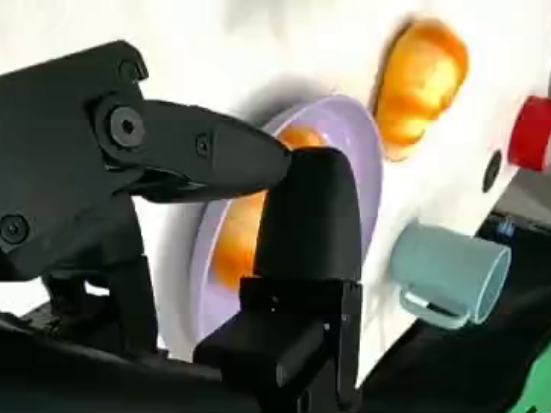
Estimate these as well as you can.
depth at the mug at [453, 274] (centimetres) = 54
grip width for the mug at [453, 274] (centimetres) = 11
